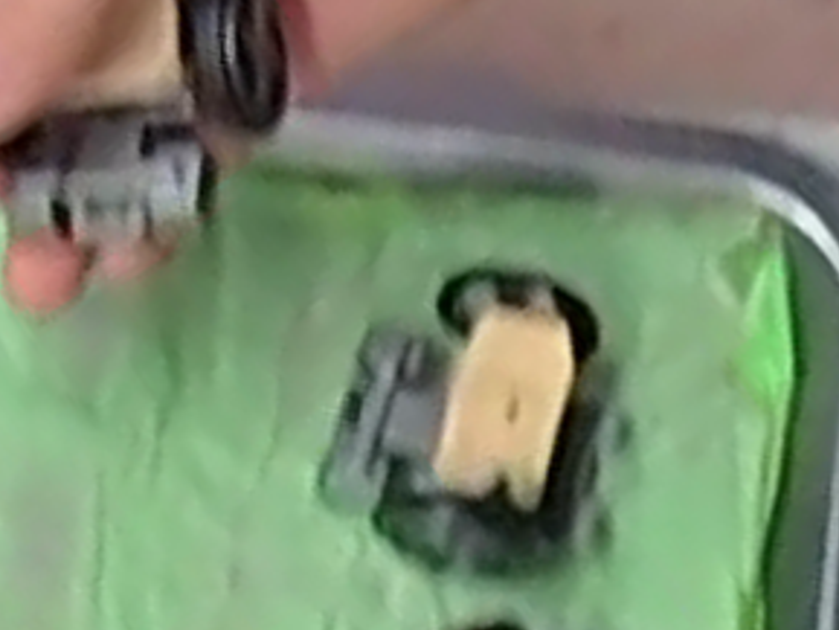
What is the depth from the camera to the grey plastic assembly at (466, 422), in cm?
38.0
